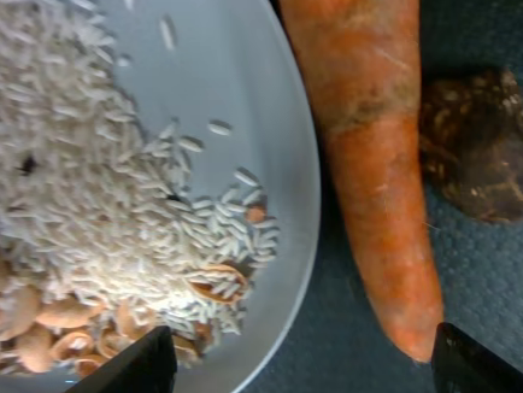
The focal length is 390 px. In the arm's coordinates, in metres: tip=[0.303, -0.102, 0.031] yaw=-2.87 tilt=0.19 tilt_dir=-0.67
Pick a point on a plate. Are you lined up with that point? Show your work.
Plate: pixel (224, 78)
Going straight down, the gripper lands at: (317, 274)
Error right in the image ≈ -0.027 m
Error up in the image ≈ 0.063 m
Image right, in the arm's axes = (cos(yaw), sin(yaw)) = (cos(-2.87), sin(-2.87)) = (-0.963, -0.268)
Image up, in the arm's axes = (-sin(yaw), cos(yaw)) = (0.268, -0.963)
Move = error right × image right + error up × image up = -0.027 × (-0.963, -0.268) + 0.063 × (0.268, -0.963) = (0.043, -0.053) m
New position = tip + move = (0.303, -0.102) + (0.043, -0.053) = (0.346, -0.155) m
Length of the move = √(0.043² + (-0.053)²) = 0.068 m
Lined up (within 0.02 m)? 0.068 ≥ 0.02, so no
